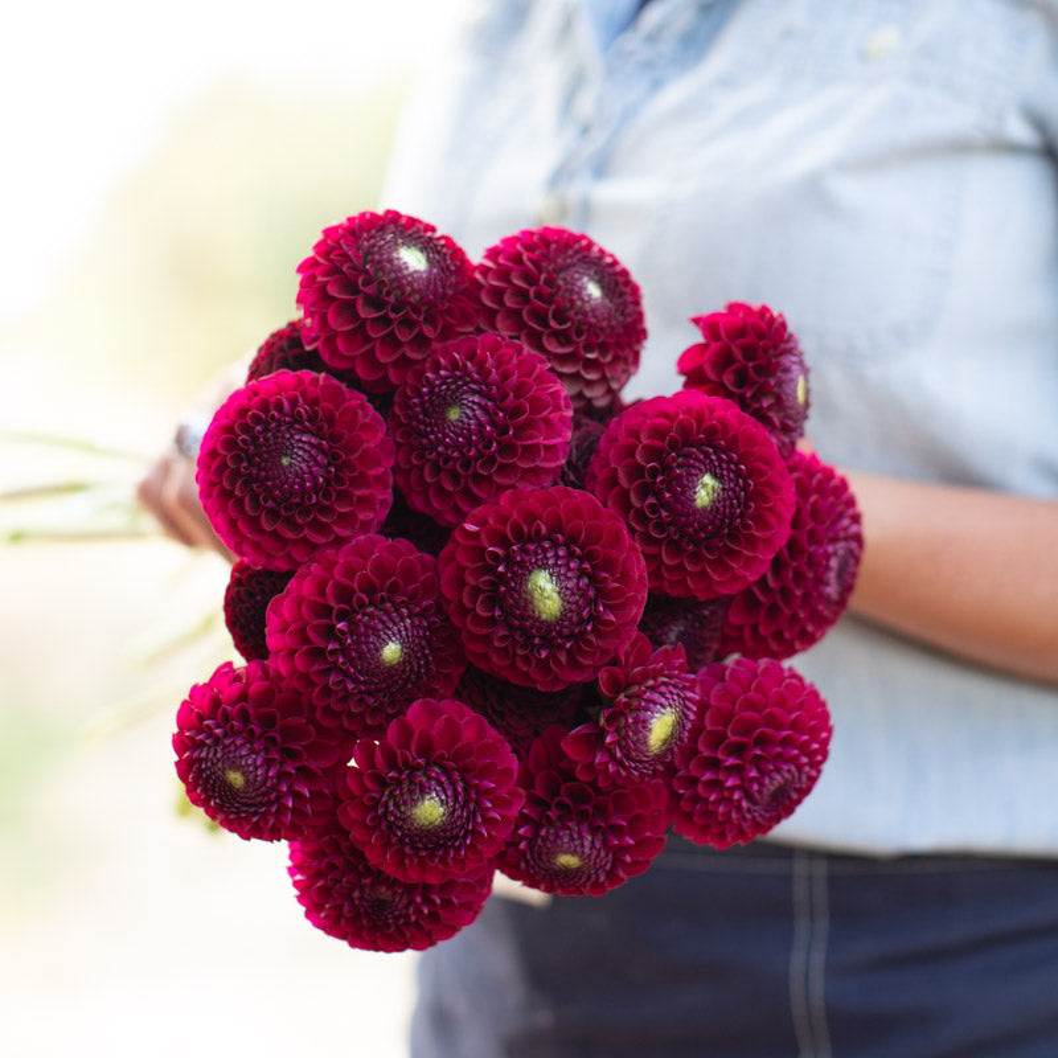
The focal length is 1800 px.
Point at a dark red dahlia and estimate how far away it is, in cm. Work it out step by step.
Location: (696, 492)
Edge pixels: (632, 405), (757, 577)
Span in the image = √((757 - 632)² + (577 - 405)²) = 213 px
Physical span ≈ 7.8 cm
Depth = focal length × physical span / span in the image = 1800 × 7.8 / 213 = 65.9 cm
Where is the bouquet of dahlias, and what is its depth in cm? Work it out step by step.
Location: (507, 581)
Edge pixels: (401, 946), (602, 253)
Span in the image = √((602 - 401)² + (946 - 253)²) = 722 px
Physical span ≈ 26.7 cm
Depth = focal length × physical span / span in the image = 1800 × 26.7 / 722 = 66.6 cm
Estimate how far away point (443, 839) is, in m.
0.65
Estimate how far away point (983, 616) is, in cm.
87.9
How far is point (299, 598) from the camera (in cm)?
64.5
